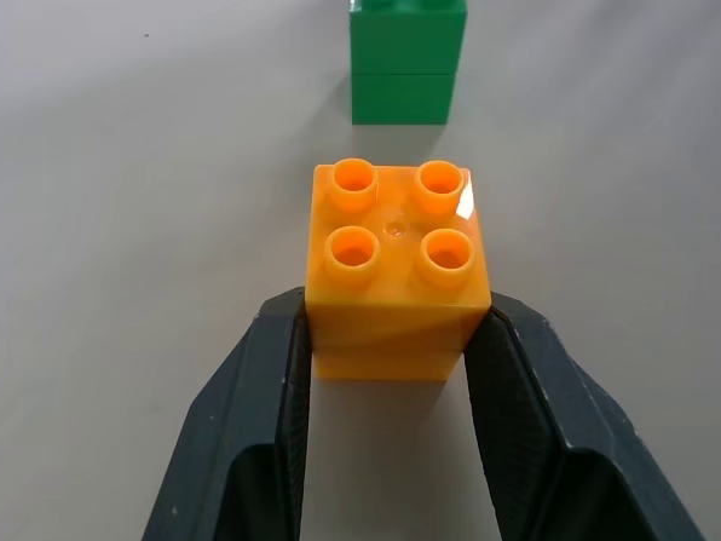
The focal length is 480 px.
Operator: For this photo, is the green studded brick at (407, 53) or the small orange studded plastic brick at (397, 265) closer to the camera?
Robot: the small orange studded plastic brick
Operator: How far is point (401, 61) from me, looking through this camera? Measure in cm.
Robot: 13.8 centimetres
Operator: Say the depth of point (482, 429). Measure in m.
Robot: 0.086 metres
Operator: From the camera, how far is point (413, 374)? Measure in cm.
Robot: 9.9 centimetres
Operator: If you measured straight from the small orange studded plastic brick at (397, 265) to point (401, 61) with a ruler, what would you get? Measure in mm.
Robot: 80 millimetres
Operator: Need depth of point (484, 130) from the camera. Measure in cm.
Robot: 14.9 centimetres
